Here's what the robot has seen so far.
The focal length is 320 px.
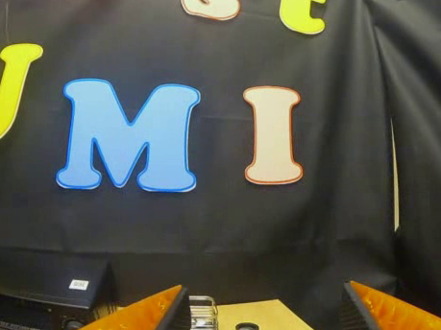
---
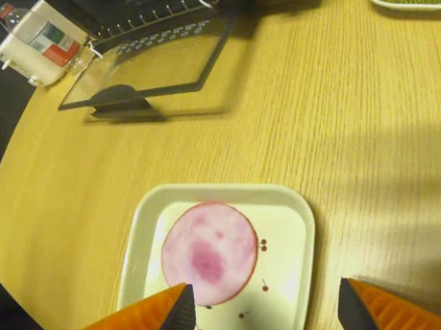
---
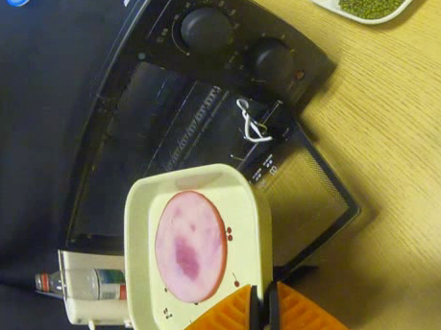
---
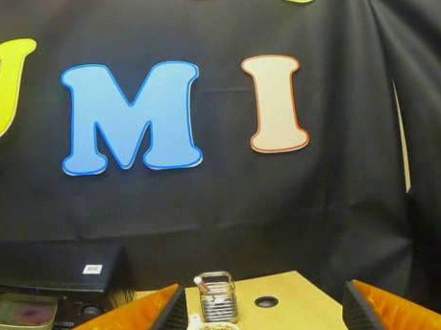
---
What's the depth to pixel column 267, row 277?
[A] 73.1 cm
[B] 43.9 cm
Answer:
A
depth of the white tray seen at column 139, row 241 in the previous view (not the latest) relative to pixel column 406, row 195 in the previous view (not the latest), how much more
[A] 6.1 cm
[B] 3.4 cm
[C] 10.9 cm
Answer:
B
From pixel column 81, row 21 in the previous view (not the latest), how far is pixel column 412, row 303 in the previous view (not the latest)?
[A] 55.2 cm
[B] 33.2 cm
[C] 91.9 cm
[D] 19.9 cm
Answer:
A
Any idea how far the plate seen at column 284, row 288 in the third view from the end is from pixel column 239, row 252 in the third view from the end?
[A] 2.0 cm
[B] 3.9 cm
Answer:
B
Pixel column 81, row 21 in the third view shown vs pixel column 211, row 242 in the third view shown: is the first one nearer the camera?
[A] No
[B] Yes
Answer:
A
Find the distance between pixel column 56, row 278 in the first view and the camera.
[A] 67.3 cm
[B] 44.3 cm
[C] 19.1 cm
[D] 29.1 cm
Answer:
B
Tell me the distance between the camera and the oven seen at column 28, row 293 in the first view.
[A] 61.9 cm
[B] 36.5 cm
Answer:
B
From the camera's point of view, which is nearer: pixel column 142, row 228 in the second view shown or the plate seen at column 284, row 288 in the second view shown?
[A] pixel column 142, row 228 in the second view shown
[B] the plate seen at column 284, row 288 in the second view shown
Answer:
B
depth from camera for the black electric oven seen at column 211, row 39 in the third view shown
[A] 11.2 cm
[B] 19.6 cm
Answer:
B
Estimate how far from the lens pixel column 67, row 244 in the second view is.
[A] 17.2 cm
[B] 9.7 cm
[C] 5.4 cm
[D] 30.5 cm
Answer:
D
